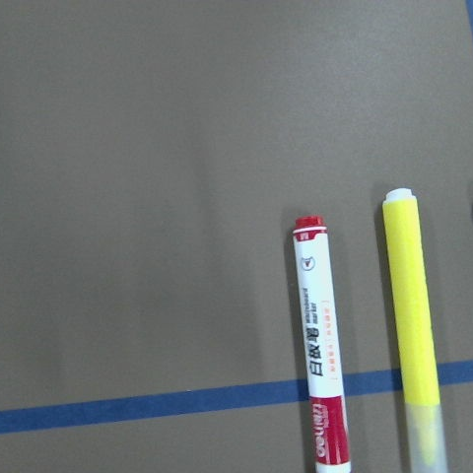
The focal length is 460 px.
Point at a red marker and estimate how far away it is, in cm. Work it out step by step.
Location: (326, 391)
Edges: (305, 346), (338, 343)
Apparent size = sqrt((338 - 305)**2 + (346 - 343)**2) = 33 px
True size ~ 1.5 cm
Distance from the camera = focal length * true size / apparent size = 460 * 1.5 / 33 = 20.9 cm
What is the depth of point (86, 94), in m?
0.222
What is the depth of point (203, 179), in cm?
22.0
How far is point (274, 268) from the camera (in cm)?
21.7
